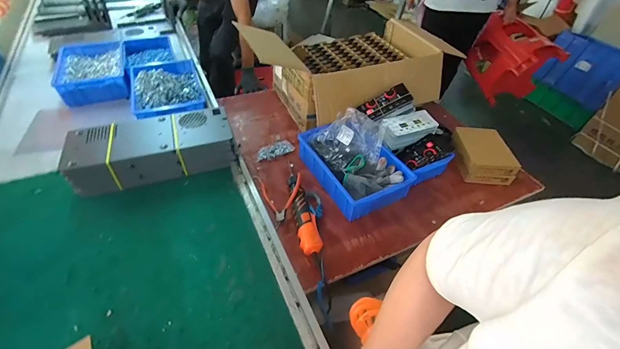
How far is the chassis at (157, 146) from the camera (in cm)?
80.5
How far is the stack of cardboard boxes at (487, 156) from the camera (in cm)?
90.7
